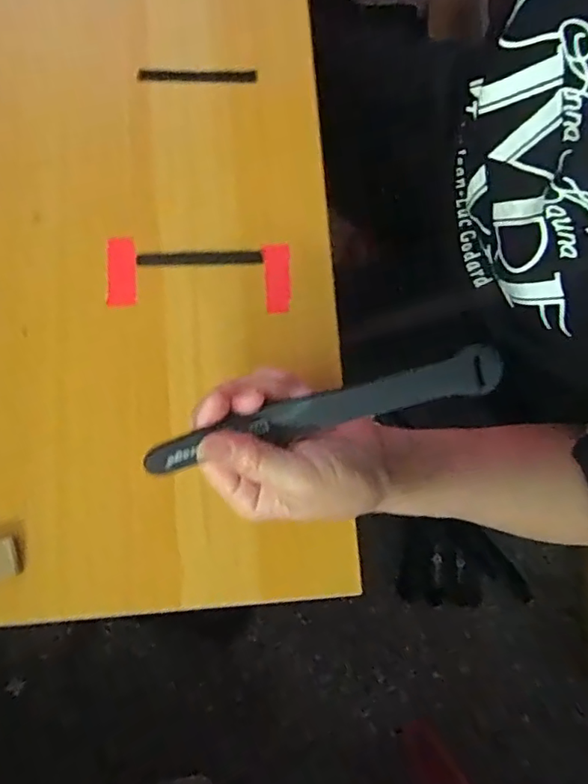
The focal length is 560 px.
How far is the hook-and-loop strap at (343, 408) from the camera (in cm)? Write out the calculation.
Opposite edges: (142, 464), (502, 363)
Physical size ≈ 20.2 cm
Size in pixels = sqrt((502 - 142)^2 + (464 - 363)^2) = 374 px
Depth = focal length * physical size / size in pixels = 560 * 20.2 / 374 = 30.2 cm
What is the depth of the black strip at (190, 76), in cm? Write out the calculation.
Opposite edges: (136, 76), (258, 77)
Physical size ≈ 8.8 cm
Size in pixels = sqrt((258 - 136)^2 + (77 - 76)^2) = 122 px
Depth = focal length * physical size / size in pixels = 560 * 8.8 / 122 = 40.4 cm
